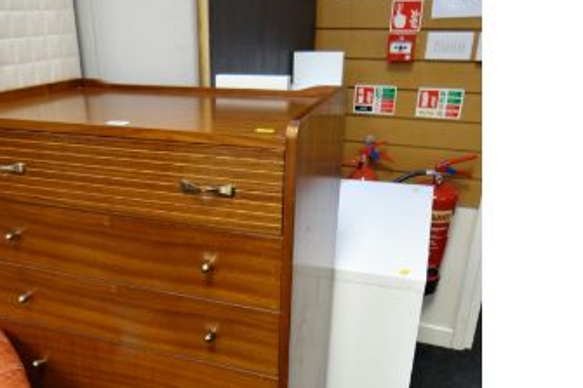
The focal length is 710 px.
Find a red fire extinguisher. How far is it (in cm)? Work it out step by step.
Position in the image: (439, 213)
Edges: (428, 294), (446, 159)
Size in the image = sqrt((446 - 428)^2 + (294 - 159)^2) = 136 px
Actual size: about 50.2 cm
Distance = focal length * actual size / size in the image = 710 * 50.2 / 136 = 262.1 cm
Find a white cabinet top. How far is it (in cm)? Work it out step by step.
Position in the image: (383, 234)
Edges: (381, 183), (387, 286)
Size in the image = sqrt((387 - 381)^2 + (286 - 183)^2) = 103 px
Actual size: about 30.0 cm
Distance = focal length * actual size / size in the image = 710 * 30.0 / 103 = 206.8 cm
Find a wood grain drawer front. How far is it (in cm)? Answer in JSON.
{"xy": [141, 178], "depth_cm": 148.4}
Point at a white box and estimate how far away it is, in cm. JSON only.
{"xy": [373, 334], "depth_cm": 200.2}
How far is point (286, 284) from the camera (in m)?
1.477
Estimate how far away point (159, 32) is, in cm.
186.9
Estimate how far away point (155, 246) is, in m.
1.536
